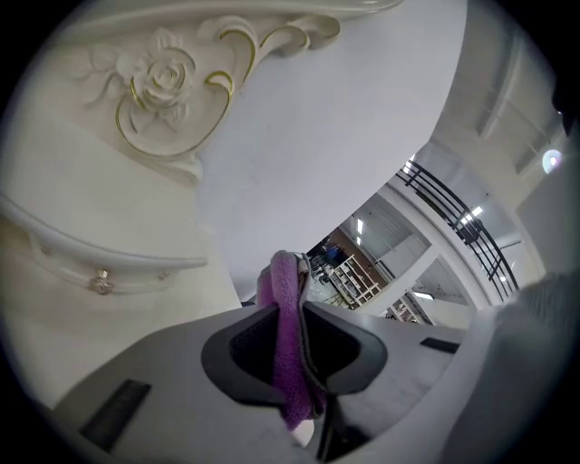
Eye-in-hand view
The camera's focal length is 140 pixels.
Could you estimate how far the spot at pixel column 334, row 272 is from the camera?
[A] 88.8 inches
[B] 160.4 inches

[B]

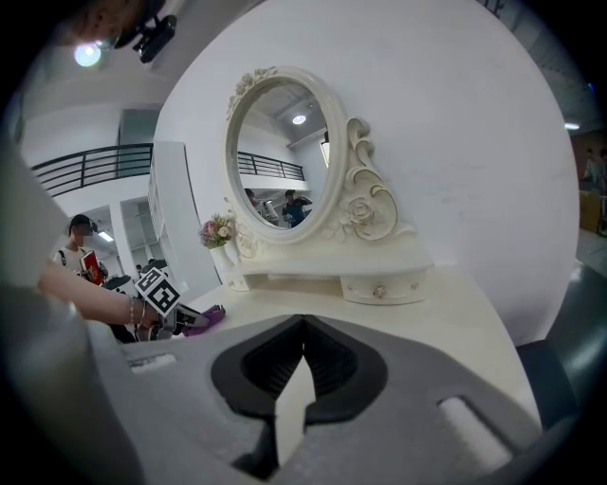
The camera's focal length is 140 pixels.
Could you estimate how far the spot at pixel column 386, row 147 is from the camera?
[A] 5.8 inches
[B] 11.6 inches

[B]

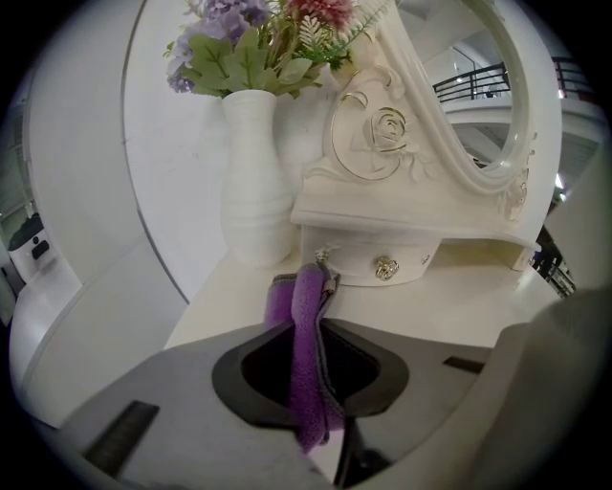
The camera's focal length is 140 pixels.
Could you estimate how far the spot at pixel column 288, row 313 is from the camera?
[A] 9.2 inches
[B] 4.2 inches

[B]

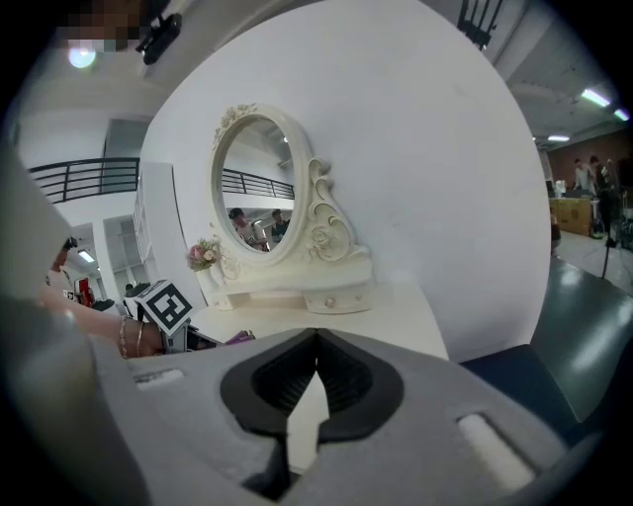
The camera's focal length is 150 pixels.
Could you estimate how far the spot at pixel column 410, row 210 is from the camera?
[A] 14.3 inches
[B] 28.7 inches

[A]

